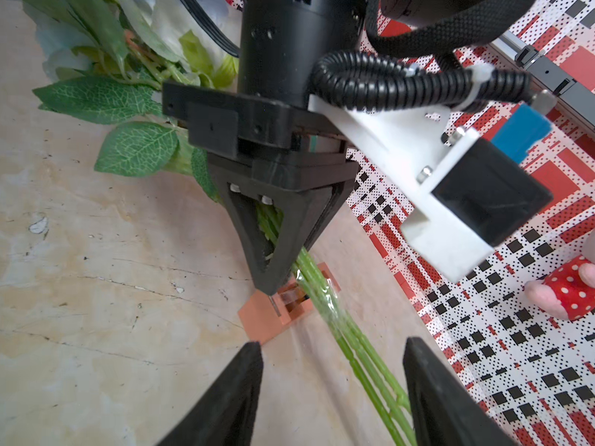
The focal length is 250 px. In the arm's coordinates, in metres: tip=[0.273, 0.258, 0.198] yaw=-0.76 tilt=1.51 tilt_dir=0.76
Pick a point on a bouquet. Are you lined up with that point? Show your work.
Bouquet: at (115, 45)
Spot straight below the gripper: below the image
Gap right in the image ≈ -0.156 m
Gap up in the image ≈ 0.109 m
Image right, in the arm's axes = (cos(yaw), sin(yaw)) = (cos(-0.76), sin(-0.76)) = (0.725, -0.689)
Image up, in the arm's axes = (-sin(yaw), cos(yaw)) = (0.689, 0.725)
Move = gap right × image right + gap up × image up = -0.156 × (0.725, -0.689) + 0.109 × (0.689, 0.725) = (-0.038, 0.187) m
Target = tip + move = (0.273, 0.258) + (-0.038, 0.187) = (0.235, 0.445) m
Length of the move = √((-0.038)² + 0.187²) = 0.191 m
Lined up (within 0.02 m)? 0.191 ≥ 0.02, so no
